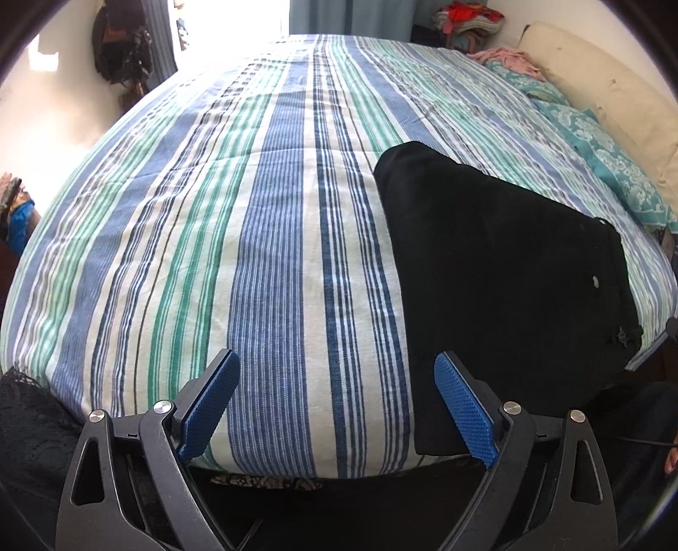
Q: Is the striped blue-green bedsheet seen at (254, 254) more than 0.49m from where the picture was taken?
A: no
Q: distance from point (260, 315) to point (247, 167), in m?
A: 0.195m
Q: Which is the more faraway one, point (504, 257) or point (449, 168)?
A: point (449, 168)
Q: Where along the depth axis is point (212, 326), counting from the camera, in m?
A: 0.173m
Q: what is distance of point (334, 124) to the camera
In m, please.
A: 0.346m
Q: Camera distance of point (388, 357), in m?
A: 0.165m
